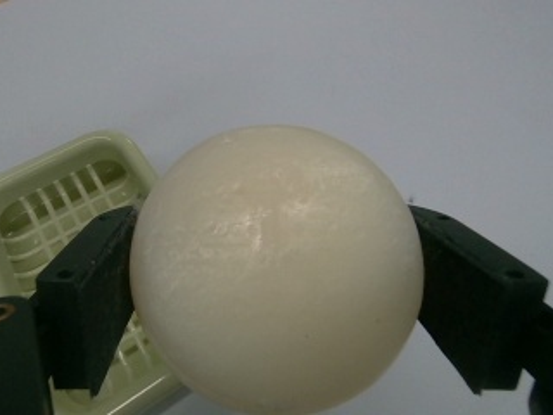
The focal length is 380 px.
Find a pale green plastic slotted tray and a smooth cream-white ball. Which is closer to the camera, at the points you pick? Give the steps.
Pale green plastic slotted tray: pixel (35, 203), depth ≈ 18.5 cm
Smooth cream-white ball: pixel (277, 267), depth ≈ 7.1 cm
Compare the depths: 7.1 < 18.5
Closer to the camera: smooth cream-white ball
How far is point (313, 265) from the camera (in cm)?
7.1
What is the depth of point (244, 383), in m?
0.070
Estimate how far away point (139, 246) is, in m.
0.081
